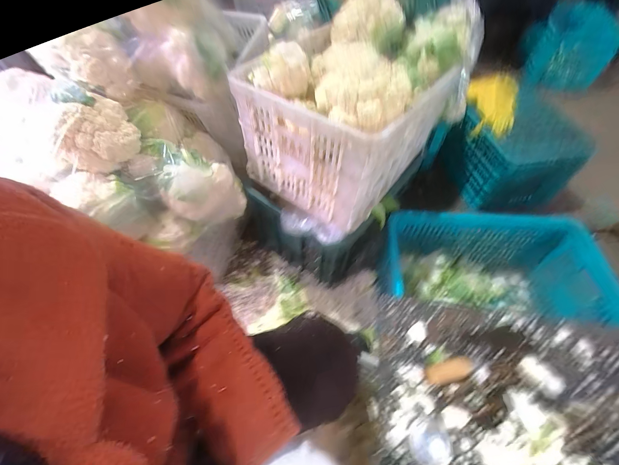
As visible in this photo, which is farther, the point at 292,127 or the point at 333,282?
the point at 333,282

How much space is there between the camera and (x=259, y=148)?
0.64 m

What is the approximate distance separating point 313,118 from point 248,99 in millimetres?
150

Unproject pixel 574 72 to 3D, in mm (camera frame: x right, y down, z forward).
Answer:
(1532, -923, 1562)

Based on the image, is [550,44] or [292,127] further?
[550,44]

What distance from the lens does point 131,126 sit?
1.788ft

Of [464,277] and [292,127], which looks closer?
[292,127]

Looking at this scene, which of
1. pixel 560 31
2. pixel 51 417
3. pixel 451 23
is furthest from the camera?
pixel 560 31

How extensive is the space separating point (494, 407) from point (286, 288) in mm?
624

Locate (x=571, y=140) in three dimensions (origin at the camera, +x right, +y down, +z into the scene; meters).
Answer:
(0.876, -0.306, 0.904)

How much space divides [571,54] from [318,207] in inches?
74.53

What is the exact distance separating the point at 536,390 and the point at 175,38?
89.6 centimetres

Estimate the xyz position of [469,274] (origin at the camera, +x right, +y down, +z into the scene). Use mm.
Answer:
(526, 139, 890)

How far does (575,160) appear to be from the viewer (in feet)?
3.05

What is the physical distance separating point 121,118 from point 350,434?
829 millimetres

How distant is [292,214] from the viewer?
666 millimetres

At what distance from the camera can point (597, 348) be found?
0.47m

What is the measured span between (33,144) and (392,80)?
64.7 cm

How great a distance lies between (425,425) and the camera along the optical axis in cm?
41.7

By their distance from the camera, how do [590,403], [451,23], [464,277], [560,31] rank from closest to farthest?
[590,403], [451,23], [464,277], [560,31]

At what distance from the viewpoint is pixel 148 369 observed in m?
0.22

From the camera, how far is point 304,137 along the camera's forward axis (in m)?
0.53

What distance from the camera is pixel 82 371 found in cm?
13.2
